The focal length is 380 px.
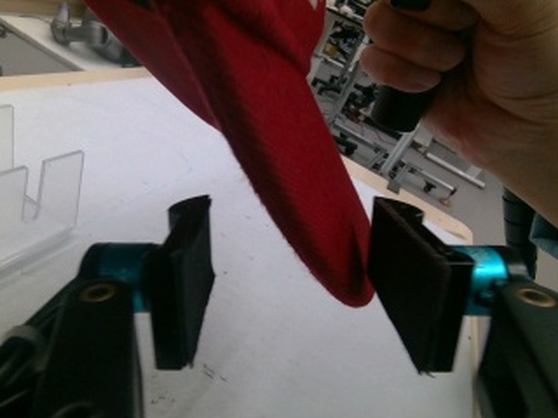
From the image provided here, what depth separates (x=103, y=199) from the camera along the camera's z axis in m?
0.32

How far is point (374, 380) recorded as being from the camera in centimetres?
27.2

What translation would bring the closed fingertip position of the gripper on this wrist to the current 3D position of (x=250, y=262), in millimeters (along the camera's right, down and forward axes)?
(-28, 40, 217)

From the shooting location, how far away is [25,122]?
14.64 inches

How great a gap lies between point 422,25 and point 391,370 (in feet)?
0.77

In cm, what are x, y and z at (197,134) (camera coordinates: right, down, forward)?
(-11.4, -10.4, 52.2)

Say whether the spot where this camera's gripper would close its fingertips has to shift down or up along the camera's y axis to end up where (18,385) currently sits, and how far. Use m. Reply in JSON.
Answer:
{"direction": "down", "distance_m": 0.021}

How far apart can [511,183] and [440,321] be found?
17.0 cm

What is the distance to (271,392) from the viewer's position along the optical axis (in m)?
0.23

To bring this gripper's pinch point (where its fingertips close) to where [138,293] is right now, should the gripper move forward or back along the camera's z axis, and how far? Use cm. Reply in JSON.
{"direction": "back", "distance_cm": 3.6}

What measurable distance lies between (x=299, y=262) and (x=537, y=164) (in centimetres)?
21.1

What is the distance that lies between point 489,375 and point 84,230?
0.28 m

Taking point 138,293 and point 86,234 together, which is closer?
point 138,293

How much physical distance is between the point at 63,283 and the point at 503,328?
0.24 m

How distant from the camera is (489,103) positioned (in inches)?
7.33

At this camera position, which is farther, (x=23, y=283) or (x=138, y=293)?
(x=23, y=283)

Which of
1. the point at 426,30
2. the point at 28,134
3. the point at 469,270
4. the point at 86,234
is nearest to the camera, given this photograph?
the point at 469,270

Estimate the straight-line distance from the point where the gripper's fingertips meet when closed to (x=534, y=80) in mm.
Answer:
129

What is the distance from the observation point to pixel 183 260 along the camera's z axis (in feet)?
0.26

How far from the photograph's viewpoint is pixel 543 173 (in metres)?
0.20

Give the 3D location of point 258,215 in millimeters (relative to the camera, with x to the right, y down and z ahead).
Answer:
(-22, 6, 404)

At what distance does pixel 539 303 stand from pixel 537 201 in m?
0.17

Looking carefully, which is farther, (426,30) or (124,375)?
(426,30)

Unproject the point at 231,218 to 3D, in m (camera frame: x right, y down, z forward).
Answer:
(-0.049, 0.010, 0.377)

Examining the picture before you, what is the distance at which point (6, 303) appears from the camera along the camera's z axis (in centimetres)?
20.2

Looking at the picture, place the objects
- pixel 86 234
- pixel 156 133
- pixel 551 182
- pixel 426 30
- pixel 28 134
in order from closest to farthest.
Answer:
pixel 426 30 < pixel 551 182 < pixel 86 234 < pixel 28 134 < pixel 156 133

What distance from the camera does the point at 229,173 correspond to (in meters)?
0.46
